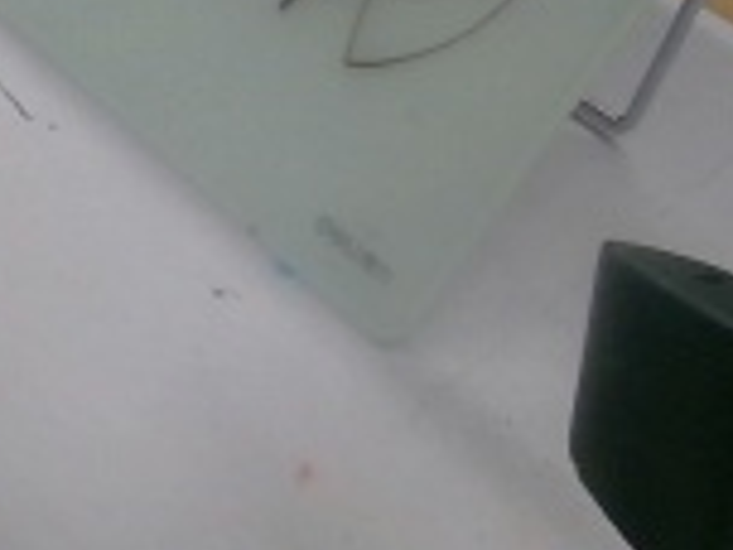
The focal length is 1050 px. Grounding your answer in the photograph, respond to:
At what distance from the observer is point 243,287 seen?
0.241m

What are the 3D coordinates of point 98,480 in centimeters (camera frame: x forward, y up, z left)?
(19.0, -3.8, 5.0)

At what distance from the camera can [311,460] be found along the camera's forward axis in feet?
0.697

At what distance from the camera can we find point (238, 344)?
228 millimetres

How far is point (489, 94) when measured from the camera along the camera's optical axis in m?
0.231

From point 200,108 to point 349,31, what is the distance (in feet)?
0.142

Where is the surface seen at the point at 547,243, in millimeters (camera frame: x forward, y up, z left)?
(296, 8, -47)

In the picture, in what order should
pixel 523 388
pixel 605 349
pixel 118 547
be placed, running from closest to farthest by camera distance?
pixel 605 349 < pixel 118 547 < pixel 523 388

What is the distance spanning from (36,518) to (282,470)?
0.051 m

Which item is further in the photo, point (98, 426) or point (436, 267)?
point (436, 267)

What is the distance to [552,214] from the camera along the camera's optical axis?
30.7 centimetres

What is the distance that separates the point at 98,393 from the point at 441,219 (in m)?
0.084

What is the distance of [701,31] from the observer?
1.409 feet

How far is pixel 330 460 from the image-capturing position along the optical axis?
0.214 m

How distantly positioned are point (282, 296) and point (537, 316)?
6.8cm

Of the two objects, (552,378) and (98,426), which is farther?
(552,378)

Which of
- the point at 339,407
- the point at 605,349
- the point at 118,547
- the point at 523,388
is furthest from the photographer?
the point at 523,388

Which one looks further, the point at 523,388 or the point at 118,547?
the point at 523,388

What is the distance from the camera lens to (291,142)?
0.250 metres

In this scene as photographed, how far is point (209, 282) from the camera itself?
23.9cm

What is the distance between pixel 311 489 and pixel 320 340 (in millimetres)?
42

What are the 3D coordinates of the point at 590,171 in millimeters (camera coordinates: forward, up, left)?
(330, 31, -65)

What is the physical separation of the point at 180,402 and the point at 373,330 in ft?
0.175
